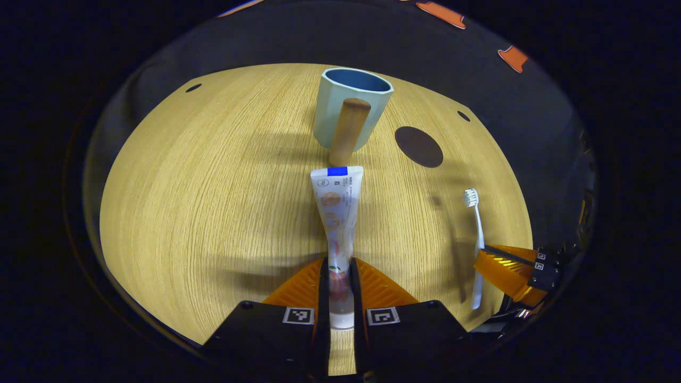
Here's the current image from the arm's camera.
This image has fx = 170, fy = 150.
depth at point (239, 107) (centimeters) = 21.7
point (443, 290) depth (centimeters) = 14.7
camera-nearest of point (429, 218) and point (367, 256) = point (367, 256)
